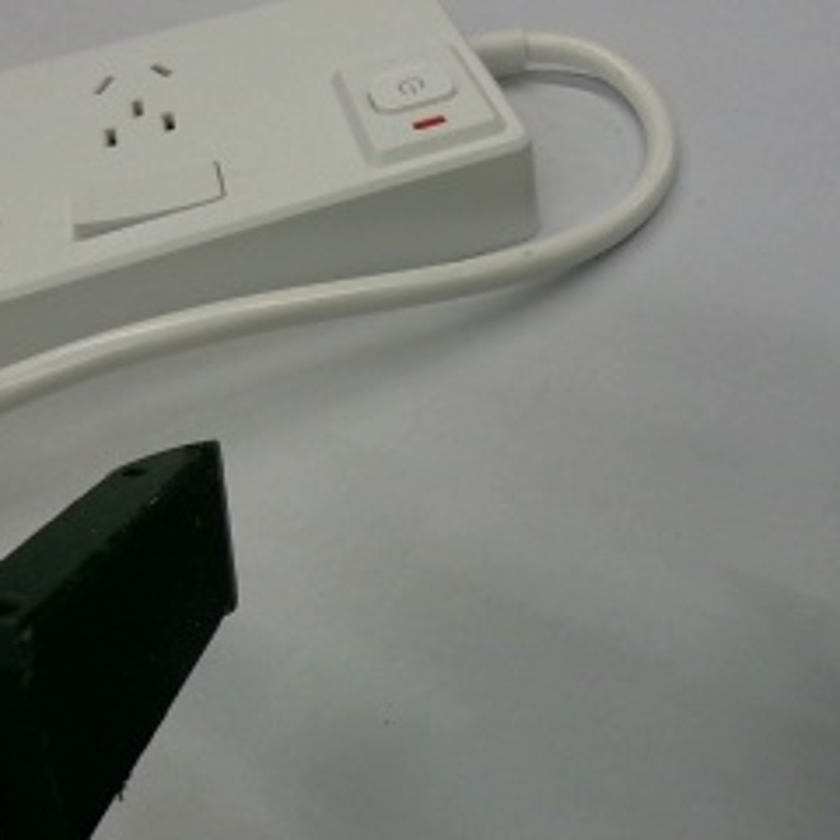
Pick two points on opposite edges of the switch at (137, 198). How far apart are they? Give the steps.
True size ≈ 2.9 cm
Opposite edges: (70, 216), (219, 178)
Apparent size = √((219 - 70)² + (216 - 178)²) = 154 px
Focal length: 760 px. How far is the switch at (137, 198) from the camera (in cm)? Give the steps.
Depth = focal length × true size / apparent size = 760 × 2.9 / 154 = 14.3 cm
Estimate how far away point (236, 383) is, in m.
0.152
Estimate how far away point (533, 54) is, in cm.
20.2
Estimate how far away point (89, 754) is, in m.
0.064
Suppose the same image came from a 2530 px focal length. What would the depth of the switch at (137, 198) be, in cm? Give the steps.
Depth = focal length × true size / apparent size = 2530 × 2.9 / 154 = 47.6 cm
